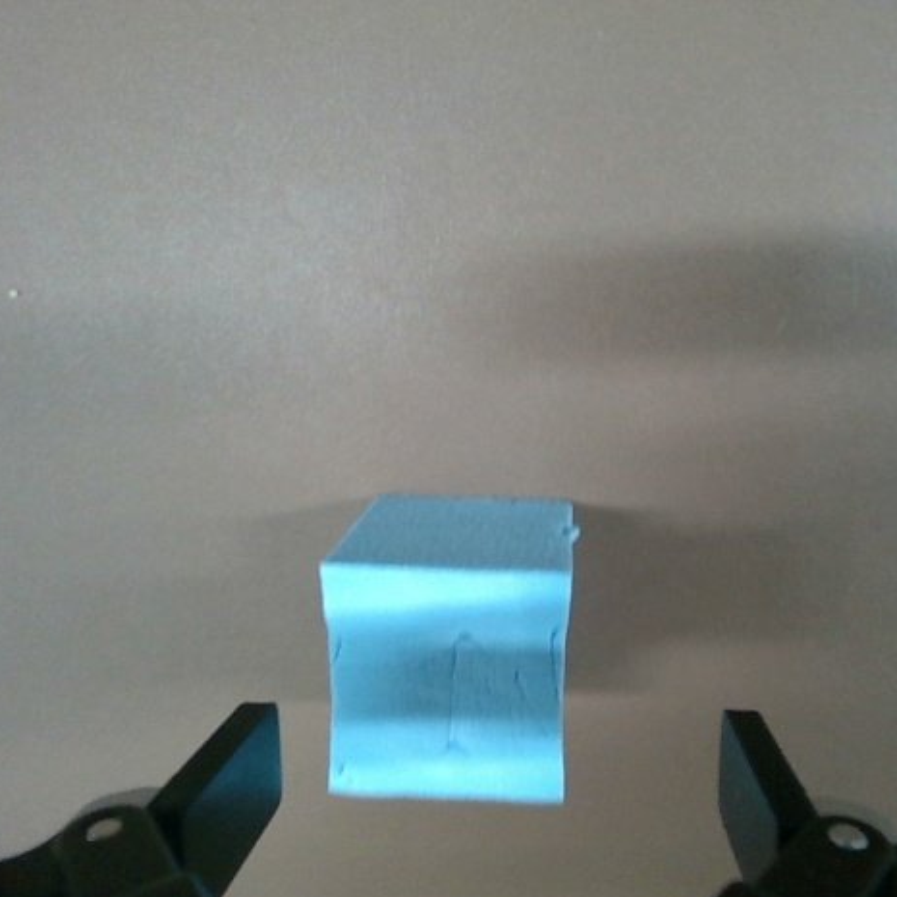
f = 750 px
How wide is the small sky-blue matte cube from the gripper's point of view? I need it in cm.
=> 5.4 cm
Can you estimate how long the small sky-blue matte cube is? I need it in cm.
=> 7.8 cm
How far away from the viewer does the small sky-blue matte cube sit? I need it in cm.
=> 16.9 cm
